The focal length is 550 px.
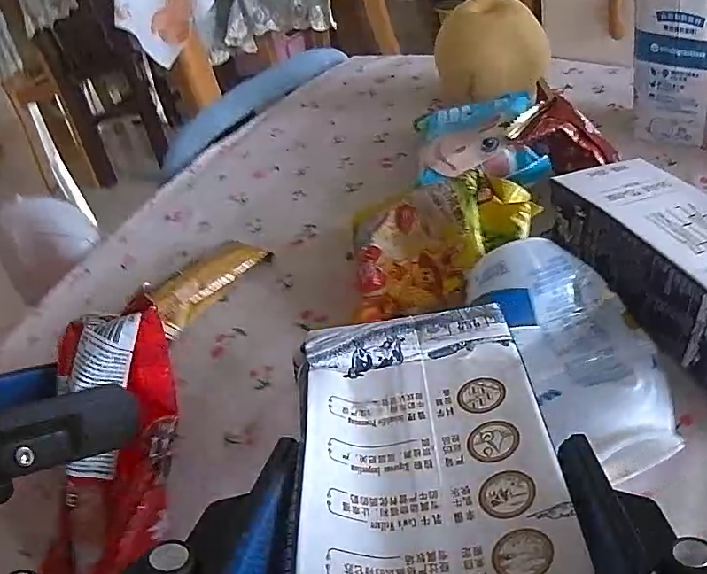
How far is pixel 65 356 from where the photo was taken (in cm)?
15.6

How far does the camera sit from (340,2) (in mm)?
1363

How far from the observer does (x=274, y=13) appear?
1.36 metres

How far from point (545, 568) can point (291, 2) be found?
1489mm

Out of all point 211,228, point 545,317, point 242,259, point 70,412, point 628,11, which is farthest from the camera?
point 628,11

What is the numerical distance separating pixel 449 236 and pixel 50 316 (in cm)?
24.8

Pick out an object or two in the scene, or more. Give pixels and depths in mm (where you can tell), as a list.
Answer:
- gold bar wrapper (208, 278): 257 mm
- crushed clear bottle (568, 336)
- yellow wrapper (434, 249): 210 mm

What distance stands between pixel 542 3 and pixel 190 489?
1.34m

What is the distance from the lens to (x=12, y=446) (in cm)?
11.3

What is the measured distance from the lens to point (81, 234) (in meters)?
0.38

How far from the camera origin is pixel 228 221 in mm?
321

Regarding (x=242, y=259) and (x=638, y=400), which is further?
(x=242, y=259)

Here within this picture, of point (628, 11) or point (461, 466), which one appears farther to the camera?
point (628, 11)

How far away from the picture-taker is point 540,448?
0.331 ft

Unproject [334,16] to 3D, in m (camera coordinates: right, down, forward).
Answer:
(-0.076, -0.769, 1.425)

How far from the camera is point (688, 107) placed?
25.4 centimetres

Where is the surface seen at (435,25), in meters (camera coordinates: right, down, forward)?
(0.217, -0.773, 1.466)

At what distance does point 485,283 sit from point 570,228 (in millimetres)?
51
